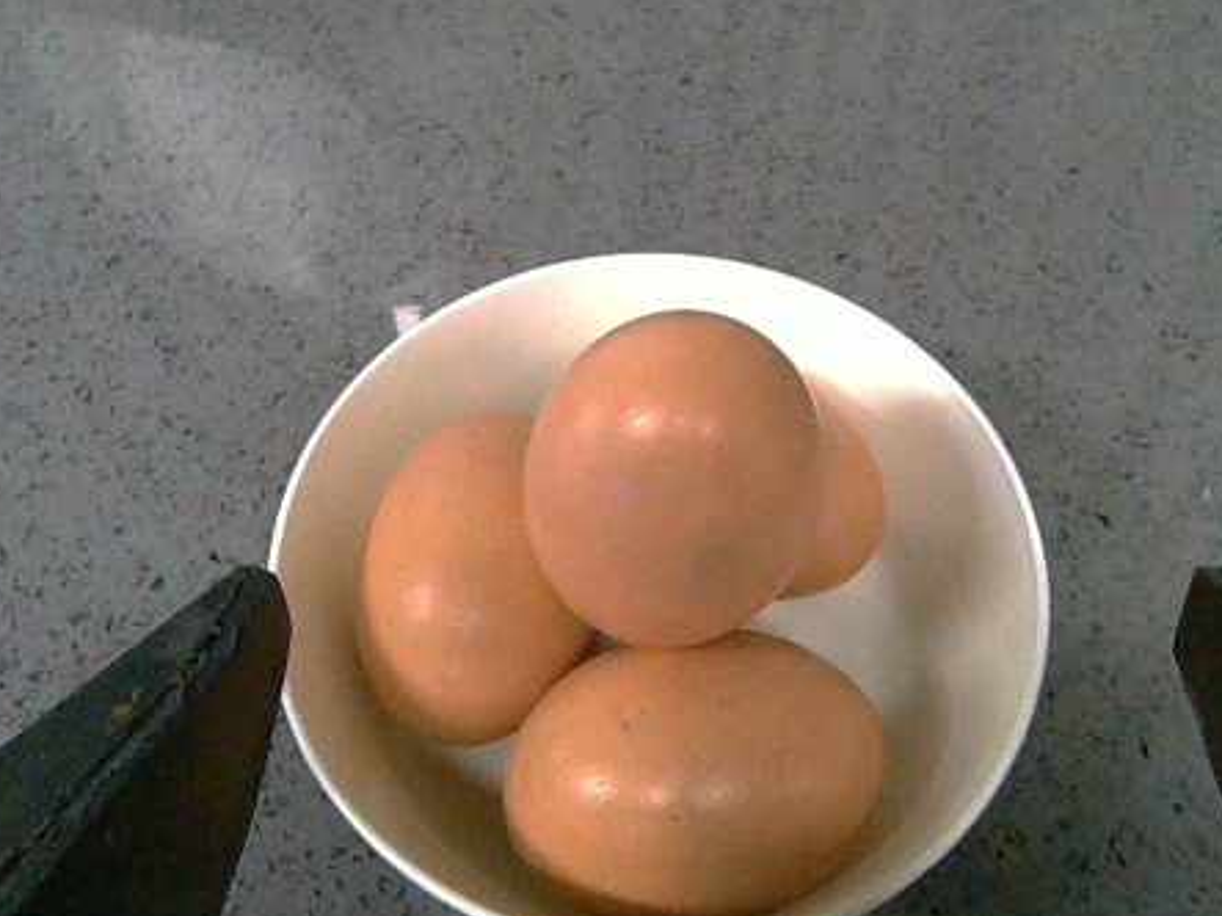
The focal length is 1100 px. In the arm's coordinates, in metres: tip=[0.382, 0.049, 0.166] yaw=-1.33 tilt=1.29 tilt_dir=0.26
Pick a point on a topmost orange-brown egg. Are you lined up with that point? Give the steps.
Topmost orange-brown egg: pixel (671, 473)
Spot straight below the gripper: (691, 837)
Gap right in the picture ≈ -0.003 m
Gap up in the picture ≈ 0.032 m
Picture right, in the arm's axes = (cos(yaw), sin(yaw)) = (cos(-1.33), sin(-1.33)) = (0.238, -0.971)
Picture up, in the arm's axes = (-sin(yaw), cos(yaw)) = (0.971, 0.238)
Move = gap right · picture right + gap up · picture up = -0.003 · (0.238, -0.971) + 0.032 · (0.971, 0.238) = (0.030, 0.011) m
Target = tip + move = (0.382, 0.049) + (0.030, 0.011) = (0.412, 0.060) m
Distance to move = √(0.030² + 0.011²) = 0.032 m
Lined up (within 0.02 m)? 0.032 ≥ 0.02, so no
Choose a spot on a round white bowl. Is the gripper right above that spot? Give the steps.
Round white bowl: pixel (964, 509)
Spot straight below the gripper: (691, 837)
Gap right in the picture ≈ 0.046 m
Gap up in the picture ≈ 0.054 m
Picture right, in the arm's axes = (cos(yaw), sin(yaw)) = (cos(-1.33), sin(-1.33)) = (0.238, -0.971)
Picture up, in the arm's axes = (-sin(yaw), cos(yaw)) = (0.971, 0.238)
Move = gap right · picture right + gap up · picture up = 0.046 · (0.238, -0.971) + 0.054 · (0.971, 0.238) = (0.063, -0.032) m
Target = tip + move = (0.382, 0.049) + (0.063, -0.032) = (0.445, 0.017) m
Distance to move = √(0.063² + (-0.032)²) = 0.071 m
Lined up (within 0.02 m)? 0.071 ≥ 0.02, so no
